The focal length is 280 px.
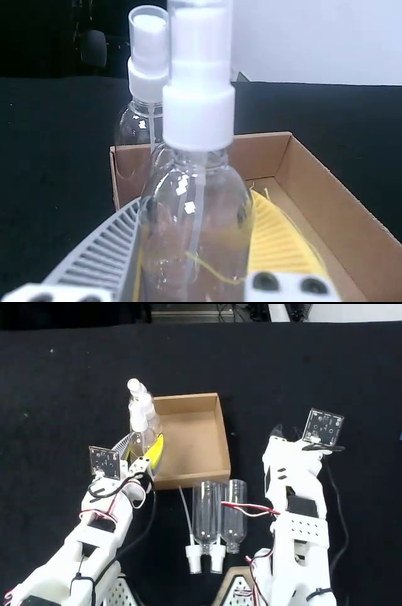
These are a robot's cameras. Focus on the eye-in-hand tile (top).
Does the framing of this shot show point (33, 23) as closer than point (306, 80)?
Yes

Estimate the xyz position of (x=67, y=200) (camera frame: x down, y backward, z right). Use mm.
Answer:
(42, -230, -101)

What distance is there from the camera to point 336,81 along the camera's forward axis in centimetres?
83.7

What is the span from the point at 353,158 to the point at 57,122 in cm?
35.2

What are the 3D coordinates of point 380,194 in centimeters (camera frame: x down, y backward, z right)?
(5.0, -31.0, 20.3)

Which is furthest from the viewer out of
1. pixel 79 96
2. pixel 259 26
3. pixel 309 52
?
pixel 259 26

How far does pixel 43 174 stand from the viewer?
24.8 centimetres

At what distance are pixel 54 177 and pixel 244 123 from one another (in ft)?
0.777

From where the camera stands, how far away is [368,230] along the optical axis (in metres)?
0.197

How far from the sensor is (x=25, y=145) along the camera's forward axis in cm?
27.6

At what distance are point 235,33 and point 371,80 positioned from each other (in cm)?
79.9

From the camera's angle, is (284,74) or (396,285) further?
(284,74)

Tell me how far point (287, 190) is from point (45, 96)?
0.977 ft

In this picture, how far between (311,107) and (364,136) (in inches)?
3.37

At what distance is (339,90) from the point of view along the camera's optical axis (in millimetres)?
517

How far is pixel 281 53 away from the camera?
1.067 m

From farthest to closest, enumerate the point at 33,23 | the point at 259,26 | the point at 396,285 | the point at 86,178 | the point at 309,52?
the point at 259,26 → the point at 309,52 → the point at 33,23 → the point at 86,178 → the point at 396,285

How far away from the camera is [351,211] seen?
20.8 centimetres

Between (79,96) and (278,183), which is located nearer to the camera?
(278,183)

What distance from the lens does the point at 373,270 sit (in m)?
0.199

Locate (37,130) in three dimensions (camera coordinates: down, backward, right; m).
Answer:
(-0.017, -0.295, -0.160)

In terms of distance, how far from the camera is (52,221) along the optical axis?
0.212 meters

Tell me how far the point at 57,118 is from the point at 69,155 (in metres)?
0.069
